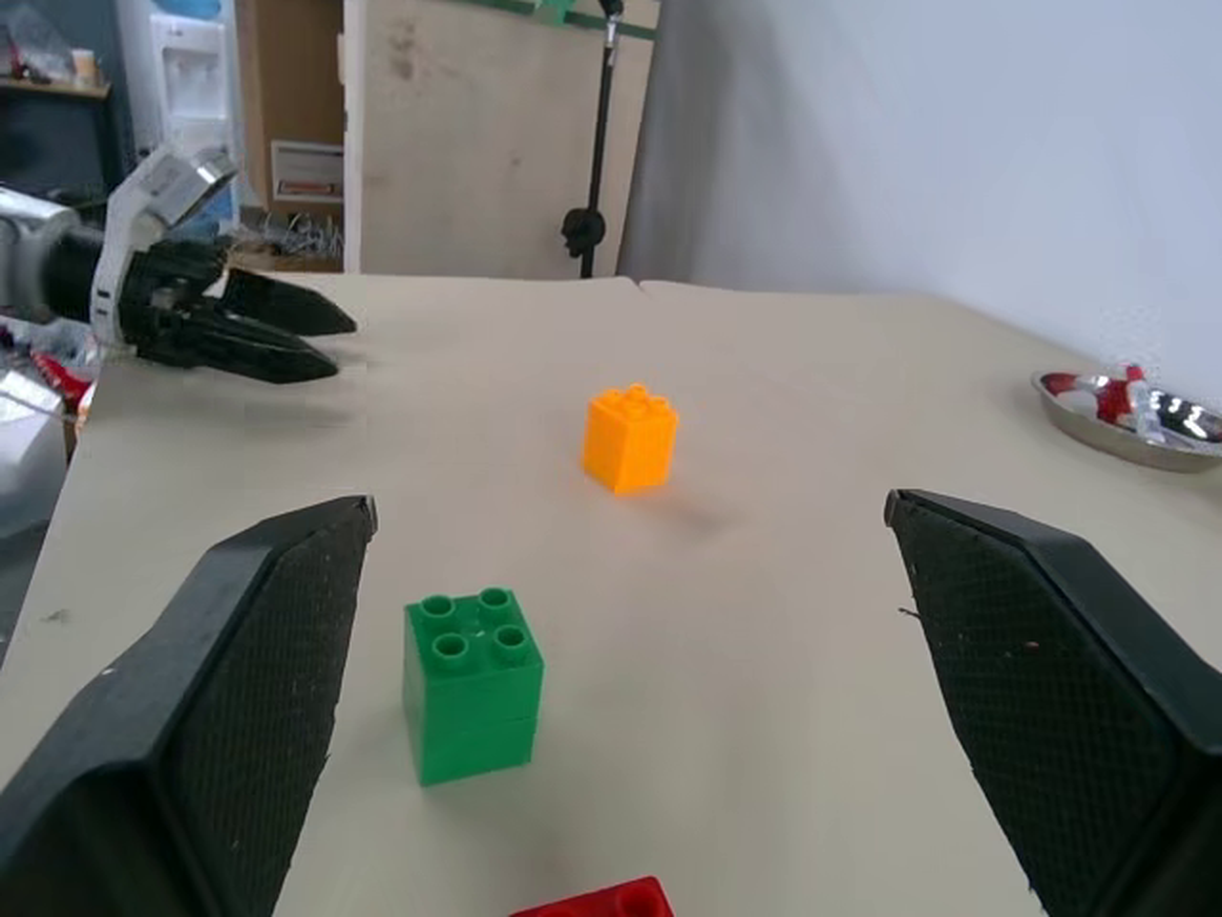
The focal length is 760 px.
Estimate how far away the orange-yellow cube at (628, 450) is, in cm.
35.6
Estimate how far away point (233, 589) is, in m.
0.07
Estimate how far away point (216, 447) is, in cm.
33.5
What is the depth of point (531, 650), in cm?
20.3
